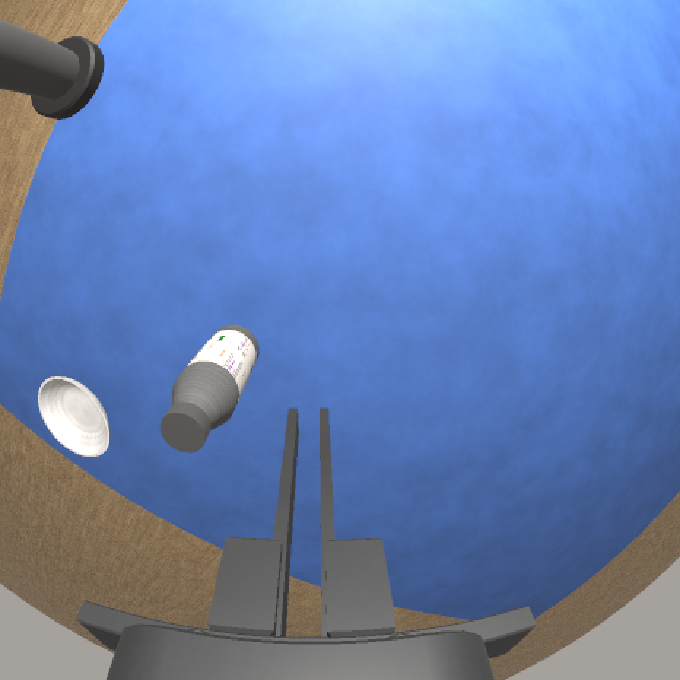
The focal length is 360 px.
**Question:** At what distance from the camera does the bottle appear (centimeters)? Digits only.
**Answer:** 22.5

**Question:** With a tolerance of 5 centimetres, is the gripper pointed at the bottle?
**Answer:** no

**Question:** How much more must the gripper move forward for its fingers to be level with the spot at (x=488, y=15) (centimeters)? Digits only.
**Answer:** 19.6

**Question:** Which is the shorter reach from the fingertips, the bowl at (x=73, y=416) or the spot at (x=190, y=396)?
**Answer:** spot at (x=190, y=396)

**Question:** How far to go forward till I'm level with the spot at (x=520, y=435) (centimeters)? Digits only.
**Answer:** 17.8

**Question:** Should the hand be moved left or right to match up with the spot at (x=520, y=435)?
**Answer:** right

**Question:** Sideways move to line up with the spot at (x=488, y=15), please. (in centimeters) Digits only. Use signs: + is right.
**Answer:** +16.4

